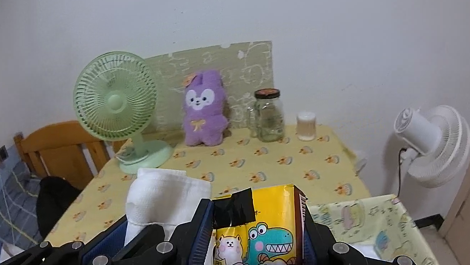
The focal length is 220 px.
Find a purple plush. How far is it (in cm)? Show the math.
Location: (205, 122)
Opposite edges: (184, 107), (223, 107)
Apparent span = 223 − 184 = 39 px
Real span ≈ 11.5 cm
Depth = focal length × real span ÷ apparent span = 220 × 11.5 ÷ 39 = 64.9 cm
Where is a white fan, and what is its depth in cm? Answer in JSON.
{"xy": [437, 138], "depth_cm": 51.4}
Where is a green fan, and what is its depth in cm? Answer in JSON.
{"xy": [115, 92], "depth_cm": 40.8}
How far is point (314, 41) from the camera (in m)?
0.60
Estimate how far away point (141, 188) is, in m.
0.12
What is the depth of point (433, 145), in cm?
52.3
